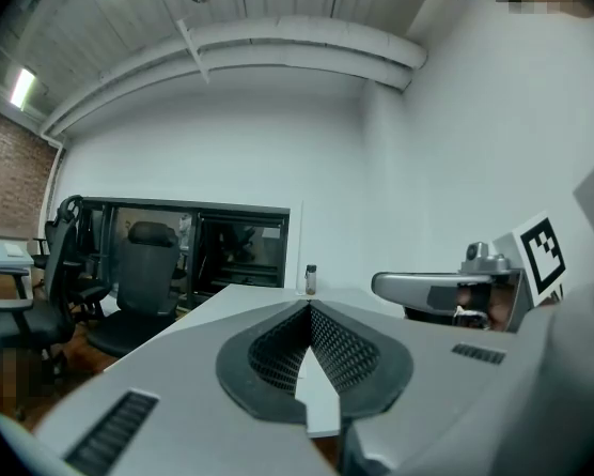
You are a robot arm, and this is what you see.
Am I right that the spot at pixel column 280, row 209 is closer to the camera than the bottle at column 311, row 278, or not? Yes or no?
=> no
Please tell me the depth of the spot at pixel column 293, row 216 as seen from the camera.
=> 1.2 m, roughly.
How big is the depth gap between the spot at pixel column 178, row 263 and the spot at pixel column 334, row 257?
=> The gap is 0.3 m.
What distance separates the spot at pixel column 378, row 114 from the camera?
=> 0.9 m from the camera.
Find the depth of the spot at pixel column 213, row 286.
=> It's 1.7 m away.
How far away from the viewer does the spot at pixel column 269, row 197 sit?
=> 1.2 m, roughly.
